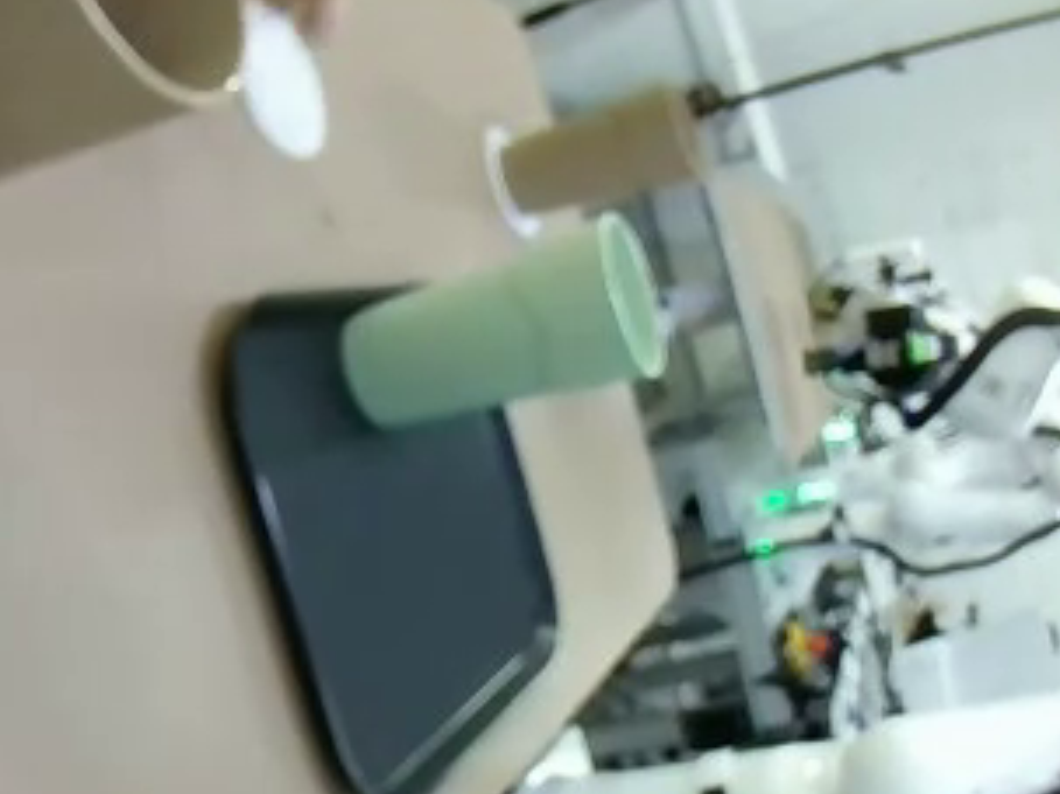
Prompt: Horizontally in the photo, is the path from the brown cup at (50, 12) to the green cup at (554, 323) to the right or to the left? Answer in JSON.
Response: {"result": "right"}

Prompt: Measured from the camera, is the green cup at (554, 323) farther or closer than the brown cup at (50, 12)? Answer in JSON.
Response: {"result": "farther"}

Prompt: Is the green cup at (554, 323) narrow enough to fit between fingers with a 2 inches opening? Answer in JSON.
Response: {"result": false}

Prompt: On screen, relative to the brown cup at (50, 12), is the green cup at (554, 323) up or down? Answer in JSON.
Response: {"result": "down"}

